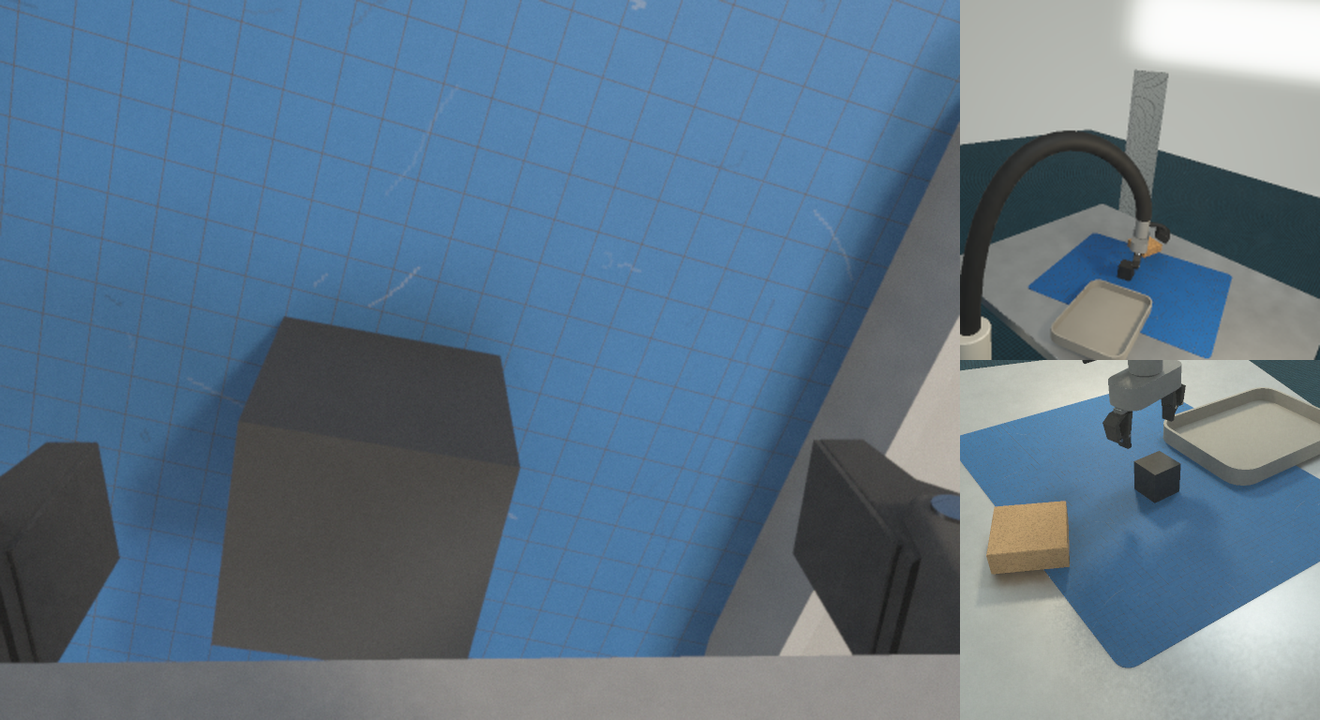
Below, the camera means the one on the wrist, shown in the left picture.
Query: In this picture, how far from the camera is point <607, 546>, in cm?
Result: 19.5 cm
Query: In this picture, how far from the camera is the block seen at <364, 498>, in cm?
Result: 13.6 cm
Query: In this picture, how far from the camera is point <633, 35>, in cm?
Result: 15.1 cm
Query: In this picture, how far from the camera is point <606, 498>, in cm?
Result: 19.0 cm
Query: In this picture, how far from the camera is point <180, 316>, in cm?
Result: 16.8 cm
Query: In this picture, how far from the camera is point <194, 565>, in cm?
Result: 19.2 cm
